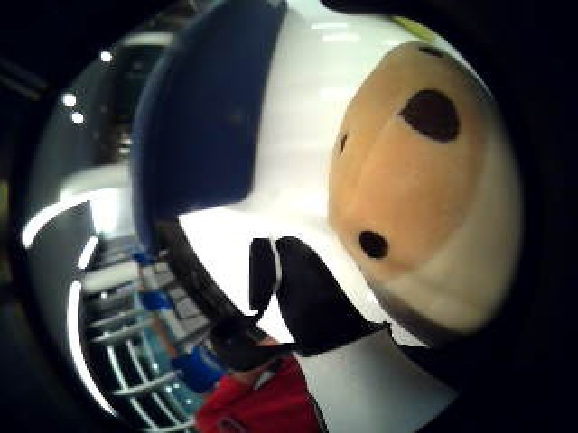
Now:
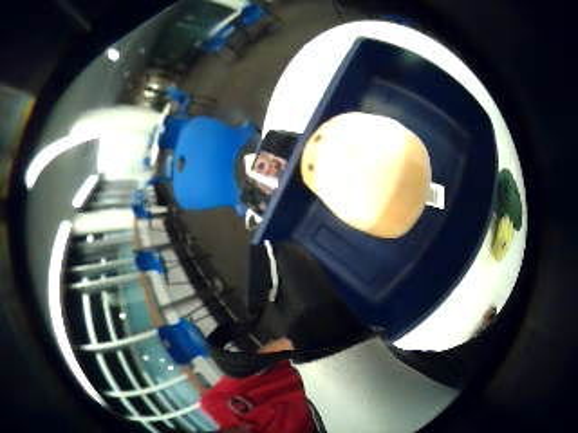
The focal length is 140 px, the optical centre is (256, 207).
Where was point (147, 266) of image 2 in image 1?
[155, 305]
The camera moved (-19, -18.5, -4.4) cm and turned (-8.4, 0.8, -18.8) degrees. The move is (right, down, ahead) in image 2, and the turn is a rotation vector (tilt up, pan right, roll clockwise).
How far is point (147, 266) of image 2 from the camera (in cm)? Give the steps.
Same point in image 1: (155, 305)
Lens distortion: too large to triangulate
Depth by eye ≈ 138.2 cm
